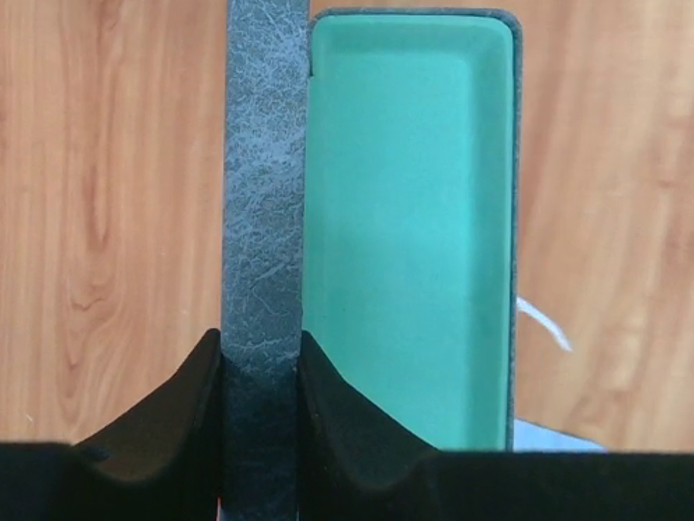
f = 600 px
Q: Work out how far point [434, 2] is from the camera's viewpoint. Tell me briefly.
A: 282 mm or so.
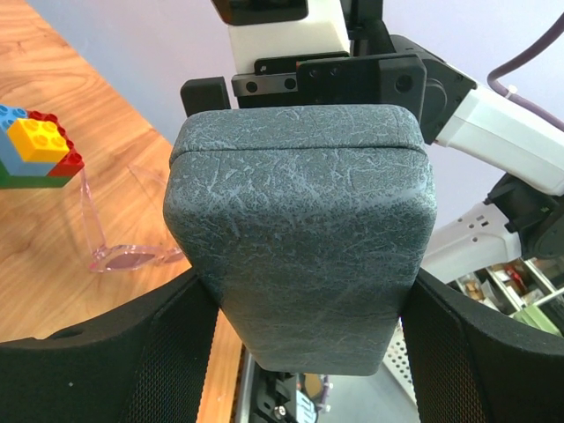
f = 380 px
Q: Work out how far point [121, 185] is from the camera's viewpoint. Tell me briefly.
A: 481 mm or so.
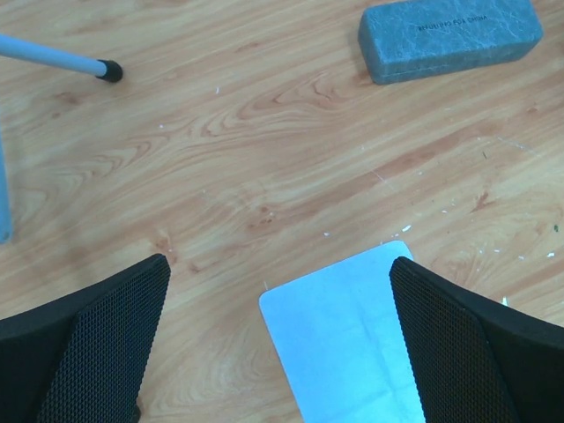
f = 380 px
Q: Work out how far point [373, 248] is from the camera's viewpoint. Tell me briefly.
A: 327 mm or so.
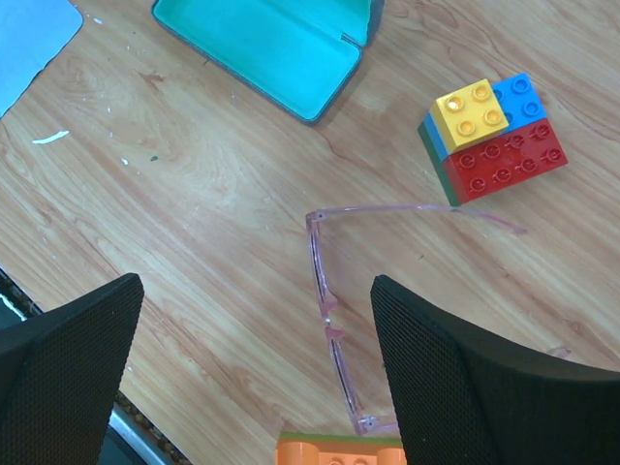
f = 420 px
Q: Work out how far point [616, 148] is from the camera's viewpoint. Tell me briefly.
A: 305 mm or so.
